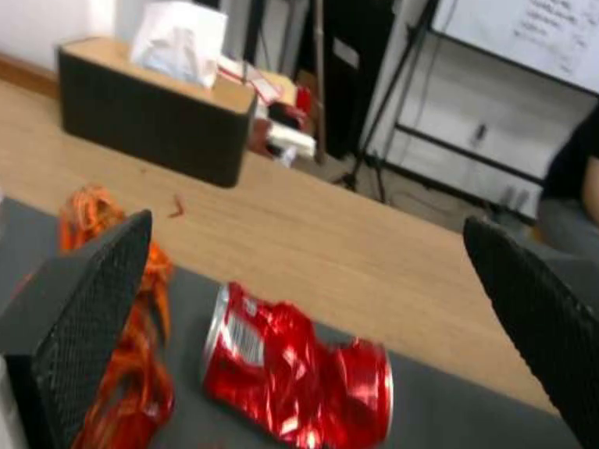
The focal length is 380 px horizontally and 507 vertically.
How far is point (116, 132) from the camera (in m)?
0.445
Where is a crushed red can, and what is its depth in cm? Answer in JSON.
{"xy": [296, 377], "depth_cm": 24.8}
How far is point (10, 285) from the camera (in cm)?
28.4
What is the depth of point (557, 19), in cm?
195.5
